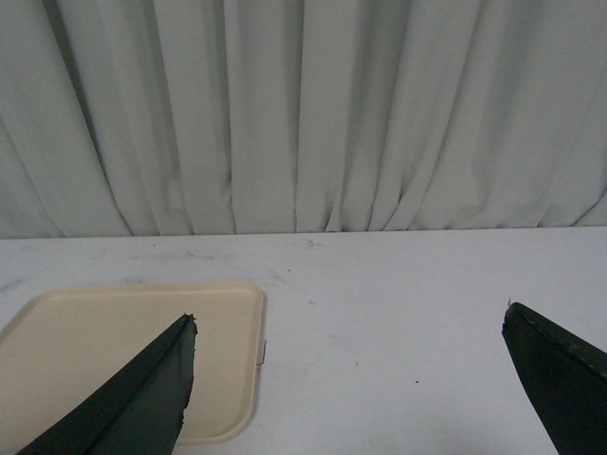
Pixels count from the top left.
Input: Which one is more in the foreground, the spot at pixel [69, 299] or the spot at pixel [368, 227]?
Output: the spot at pixel [69, 299]
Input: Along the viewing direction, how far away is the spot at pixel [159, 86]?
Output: 49.1 cm
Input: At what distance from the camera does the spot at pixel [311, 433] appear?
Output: 34.4 cm
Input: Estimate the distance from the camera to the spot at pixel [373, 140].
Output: 53.9 cm
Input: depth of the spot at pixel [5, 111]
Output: 49.6 cm
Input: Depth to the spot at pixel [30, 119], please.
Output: 50.4 cm
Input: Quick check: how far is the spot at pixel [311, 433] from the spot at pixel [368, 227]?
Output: 37.1 cm
